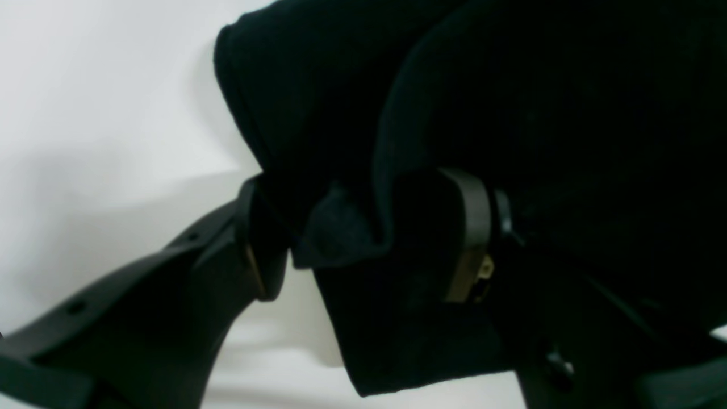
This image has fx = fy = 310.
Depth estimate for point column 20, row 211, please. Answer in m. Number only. 0.181
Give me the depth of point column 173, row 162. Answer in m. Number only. 0.142
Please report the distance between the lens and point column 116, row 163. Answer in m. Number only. 0.151
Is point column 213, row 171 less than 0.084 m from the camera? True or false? false
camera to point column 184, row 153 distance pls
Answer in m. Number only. 0.139
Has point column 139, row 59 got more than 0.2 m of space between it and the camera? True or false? false
